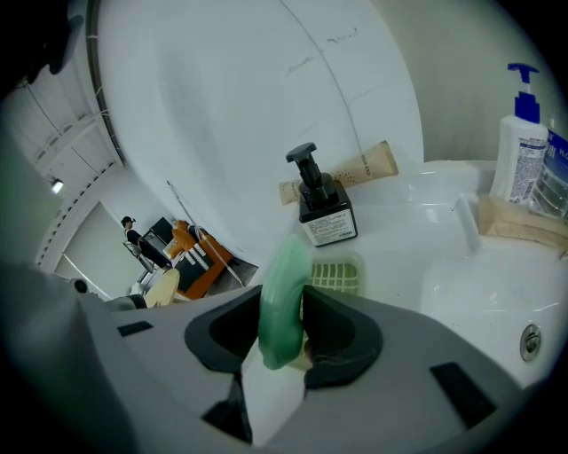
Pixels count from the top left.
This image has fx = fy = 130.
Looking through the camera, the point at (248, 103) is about 19.1 cm away.
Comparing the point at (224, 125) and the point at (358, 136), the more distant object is the point at (224, 125).
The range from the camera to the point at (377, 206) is 17.7 cm.
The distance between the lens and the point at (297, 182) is 23.6 cm.
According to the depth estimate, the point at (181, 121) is 29.5 cm from the camera.
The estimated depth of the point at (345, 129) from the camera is 16.3 cm.
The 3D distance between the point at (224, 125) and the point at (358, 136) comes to 27.8 cm.
